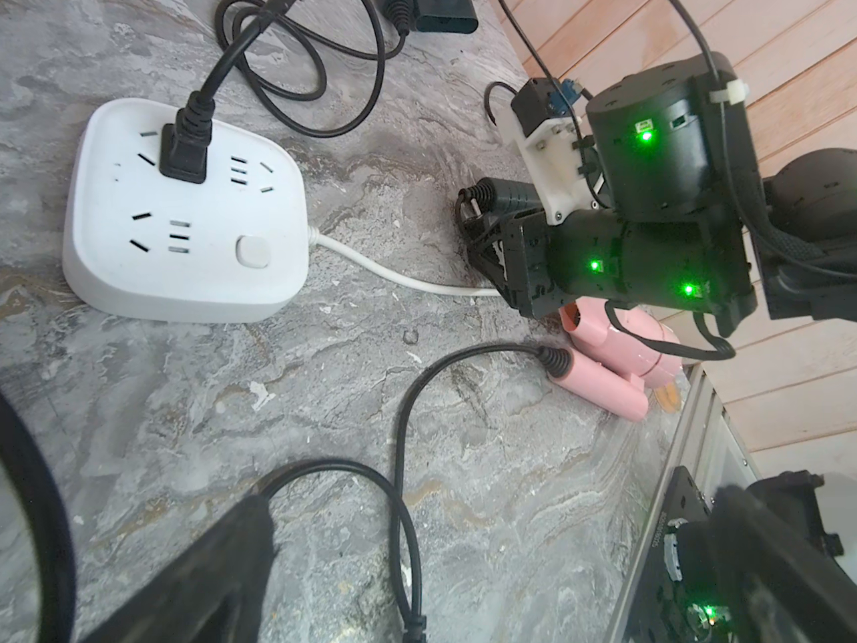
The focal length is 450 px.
For the fingertips to be even with the white power strip near <177, 250>, the arm must advance 11.6 cm.
The in-plane displacement between the gripper axis and the white power strip near <177, 250> amounts to 14.0 cm left and 0.0 cm up.
